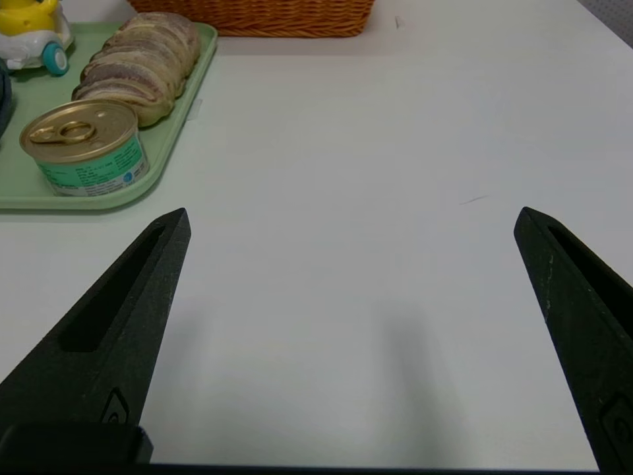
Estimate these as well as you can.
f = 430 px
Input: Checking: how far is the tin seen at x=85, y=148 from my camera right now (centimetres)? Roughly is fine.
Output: 24 cm
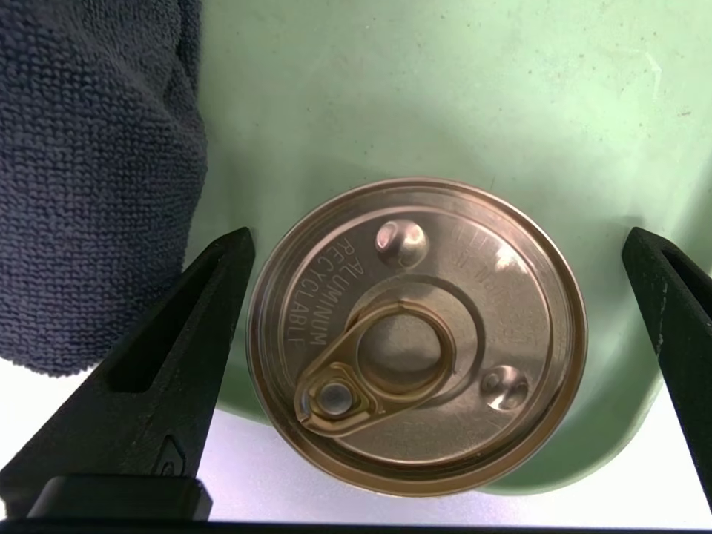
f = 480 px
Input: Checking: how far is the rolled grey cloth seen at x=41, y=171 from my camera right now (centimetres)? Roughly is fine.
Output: 8 cm
